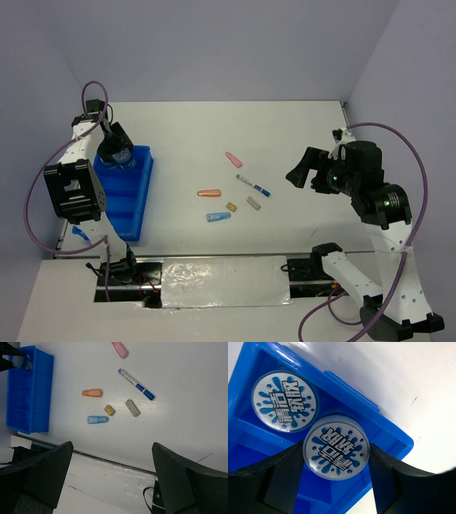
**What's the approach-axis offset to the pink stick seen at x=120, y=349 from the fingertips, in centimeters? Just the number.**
38.4

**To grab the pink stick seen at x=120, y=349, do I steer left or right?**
right

